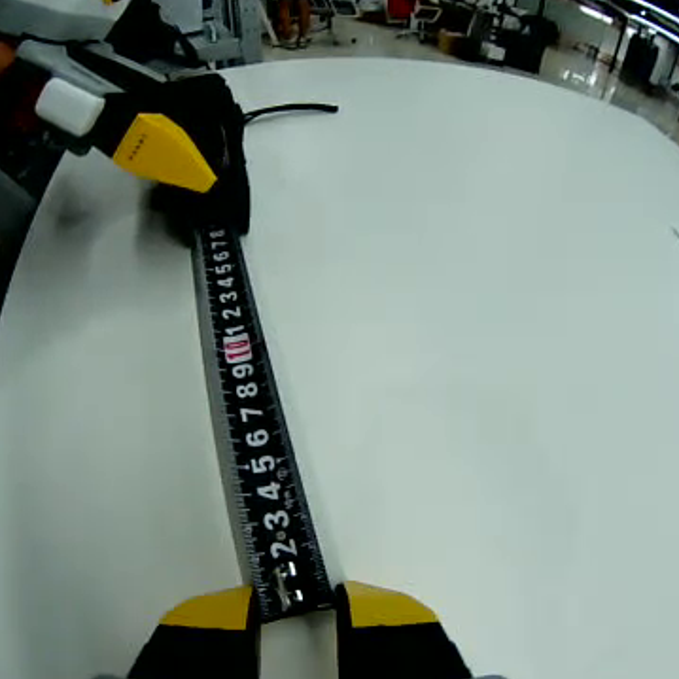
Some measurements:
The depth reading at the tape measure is 129 mm.
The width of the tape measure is 26 mm.
